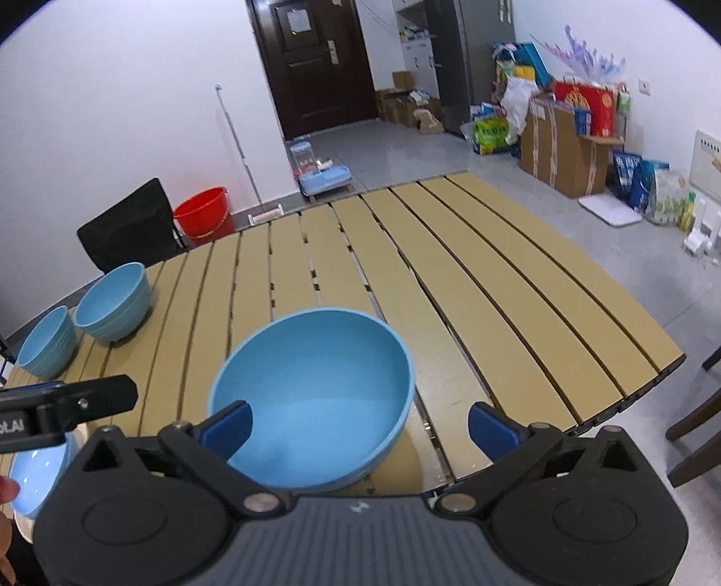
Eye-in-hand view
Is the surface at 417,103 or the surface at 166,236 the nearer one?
The surface at 166,236
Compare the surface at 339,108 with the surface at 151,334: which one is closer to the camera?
The surface at 151,334
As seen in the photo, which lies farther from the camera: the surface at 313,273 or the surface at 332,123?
The surface at 332,123
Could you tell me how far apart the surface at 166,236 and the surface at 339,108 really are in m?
About 3.23 meters
